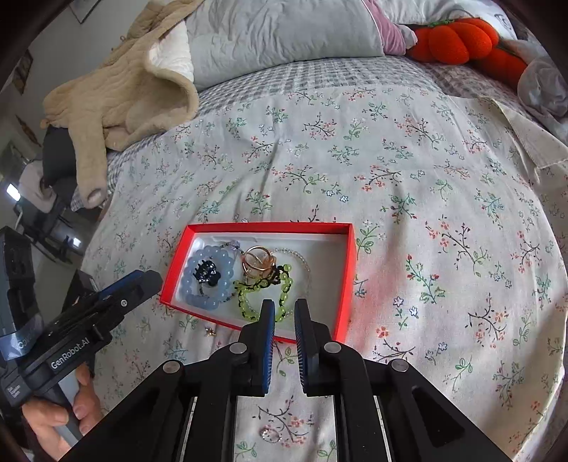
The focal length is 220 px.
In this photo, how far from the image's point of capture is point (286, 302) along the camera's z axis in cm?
17.2

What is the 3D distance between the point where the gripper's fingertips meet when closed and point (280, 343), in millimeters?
80

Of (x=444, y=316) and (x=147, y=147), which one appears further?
(x=147, y=147)

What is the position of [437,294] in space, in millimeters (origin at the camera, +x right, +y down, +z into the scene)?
(142, 41, 166)

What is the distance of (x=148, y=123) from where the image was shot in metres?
0.469

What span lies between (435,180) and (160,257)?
0.395m

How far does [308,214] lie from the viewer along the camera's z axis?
9.55 inches

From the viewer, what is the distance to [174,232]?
31.2cm

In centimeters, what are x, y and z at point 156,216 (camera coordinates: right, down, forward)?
(-23.2, -6.1, 34.5)

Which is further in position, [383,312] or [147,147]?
[147,147]

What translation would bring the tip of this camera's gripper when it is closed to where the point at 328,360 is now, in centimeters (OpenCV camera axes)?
(1.5, 0.4, -5.6)

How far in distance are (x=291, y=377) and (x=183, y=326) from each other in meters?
0.147

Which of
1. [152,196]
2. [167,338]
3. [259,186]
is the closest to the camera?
[167,338]

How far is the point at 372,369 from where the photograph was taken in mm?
68

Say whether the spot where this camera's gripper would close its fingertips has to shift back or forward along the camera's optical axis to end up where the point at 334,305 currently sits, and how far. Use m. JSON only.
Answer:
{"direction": "forward", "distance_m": 0.023}

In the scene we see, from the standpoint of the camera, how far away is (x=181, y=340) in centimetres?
23.0

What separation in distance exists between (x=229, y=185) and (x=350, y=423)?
13.15 inches

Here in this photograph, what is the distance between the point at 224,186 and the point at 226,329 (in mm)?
216

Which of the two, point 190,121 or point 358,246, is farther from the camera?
point 190,121

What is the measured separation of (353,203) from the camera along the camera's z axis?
0.232 metres

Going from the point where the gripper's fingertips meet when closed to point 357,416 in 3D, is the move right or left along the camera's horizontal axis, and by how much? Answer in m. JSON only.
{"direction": "right", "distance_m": 0.019}

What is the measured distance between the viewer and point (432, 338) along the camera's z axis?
152 millimetres

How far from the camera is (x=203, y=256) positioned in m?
0.221

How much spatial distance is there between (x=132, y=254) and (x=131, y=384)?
0.223 metres

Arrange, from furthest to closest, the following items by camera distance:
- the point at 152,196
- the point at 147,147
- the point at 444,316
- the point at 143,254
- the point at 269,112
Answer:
the point at 147,147 > the point at 152,196 > the point at 269,112 > the point at 143,254 > the point at 444,316

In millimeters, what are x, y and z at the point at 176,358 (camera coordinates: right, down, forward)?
(-133, 132, 221)

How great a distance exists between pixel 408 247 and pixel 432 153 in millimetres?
177
